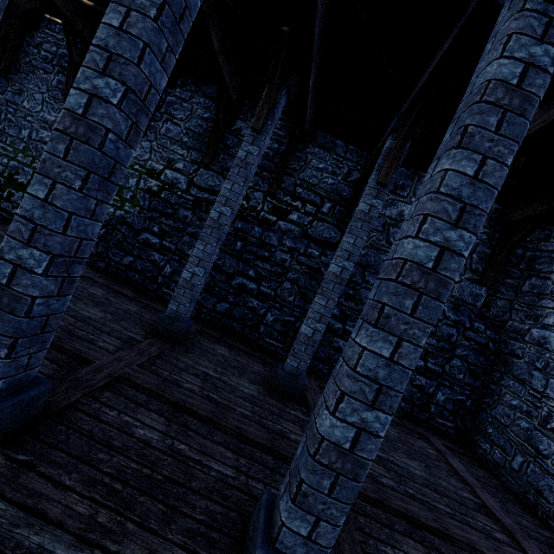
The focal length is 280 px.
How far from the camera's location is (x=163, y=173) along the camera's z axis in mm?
7801

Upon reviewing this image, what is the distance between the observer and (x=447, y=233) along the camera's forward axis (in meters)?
1.69

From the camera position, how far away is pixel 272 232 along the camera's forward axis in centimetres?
752

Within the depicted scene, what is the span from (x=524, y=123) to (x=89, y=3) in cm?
949

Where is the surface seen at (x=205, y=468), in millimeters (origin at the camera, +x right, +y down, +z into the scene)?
(-677, 1817, 2625)

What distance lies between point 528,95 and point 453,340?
656cm

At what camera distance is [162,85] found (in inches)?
82.6

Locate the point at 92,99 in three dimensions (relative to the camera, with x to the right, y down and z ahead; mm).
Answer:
(-1209, -1158, 1812)

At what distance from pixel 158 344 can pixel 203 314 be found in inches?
93.5

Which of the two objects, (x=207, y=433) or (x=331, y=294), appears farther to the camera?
(x=331, y=294)

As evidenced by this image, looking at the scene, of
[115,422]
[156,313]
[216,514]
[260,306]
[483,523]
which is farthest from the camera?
[260,306]

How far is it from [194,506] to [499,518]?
4.65m

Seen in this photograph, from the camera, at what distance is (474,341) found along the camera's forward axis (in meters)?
6.89

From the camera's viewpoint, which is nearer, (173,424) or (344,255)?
(173,424)

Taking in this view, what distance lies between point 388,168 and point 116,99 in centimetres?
424

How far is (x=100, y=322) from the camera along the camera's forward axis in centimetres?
462

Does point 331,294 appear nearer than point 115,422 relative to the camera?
No

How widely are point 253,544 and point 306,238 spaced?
649cm

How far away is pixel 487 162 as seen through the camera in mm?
1685

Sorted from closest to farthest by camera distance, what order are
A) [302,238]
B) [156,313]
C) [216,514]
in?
[216,514] → [156,313] → [302,238]

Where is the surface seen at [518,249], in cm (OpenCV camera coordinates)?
(632, -72, 727)

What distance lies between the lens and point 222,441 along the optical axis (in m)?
3.09

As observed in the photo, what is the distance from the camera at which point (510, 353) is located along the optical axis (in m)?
6.73
